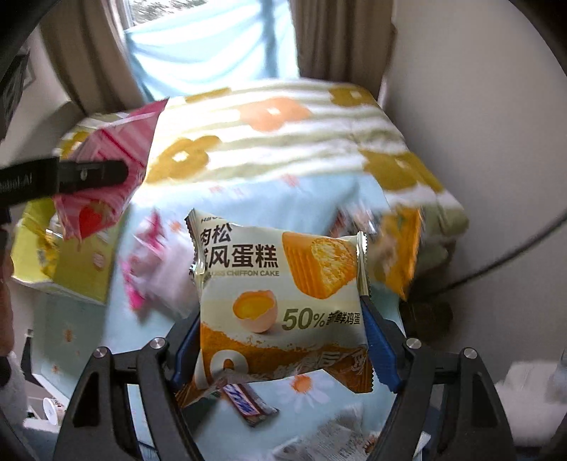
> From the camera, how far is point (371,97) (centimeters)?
82.6 cm
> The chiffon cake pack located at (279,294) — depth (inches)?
3.2 in
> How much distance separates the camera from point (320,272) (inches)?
3.6 in
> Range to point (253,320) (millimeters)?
77 mm
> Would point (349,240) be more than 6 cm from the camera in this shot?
yes
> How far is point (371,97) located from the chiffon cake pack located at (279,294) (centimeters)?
112.7 cm
